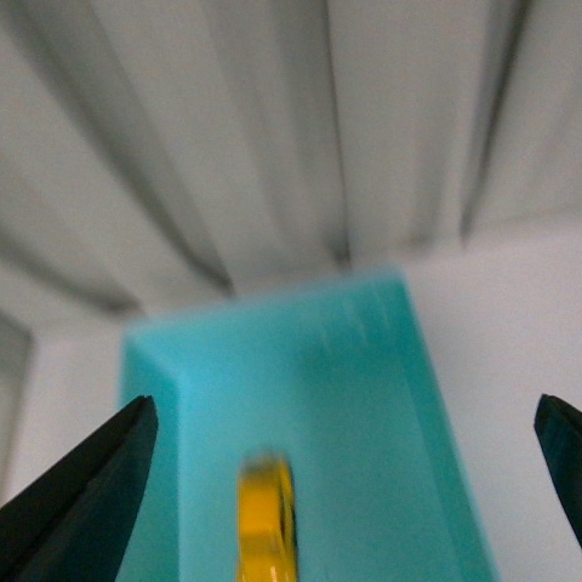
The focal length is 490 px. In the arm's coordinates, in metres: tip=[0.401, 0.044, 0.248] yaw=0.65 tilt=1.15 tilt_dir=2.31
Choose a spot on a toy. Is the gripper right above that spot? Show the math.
Toy: at (266, 518)
Spot straight below the gripper: (383, 572)
Offset right in the image ~ -0.083 m
Offset up in the image ~ 0.033 m
Image right, in the arm's axes = (cos(yaw), sin(yaw)) = (cos(0.65), sin(0.65)) = (0.796, 0.605)
Image up, in the arm's axes = (-sin(yaw), cos(yaw)) = (-0.605, 0.796)
Move = offset right * image right + offset up * image up = -0.083 * (0.796, 0.605) + 0.033 * (-0.605, 0.796) = (-0.086, -0.024) m
Goal = tip + move = (0.401, 0.044) + (-0.086, -0.024) = (0.315, 0.020) m
Length of the move = sqrt((-0.086)**2 + (-0.024)**2) = 0.089 m
Lined up (within 0.02 m)? 0.089 >= 0.02, so no
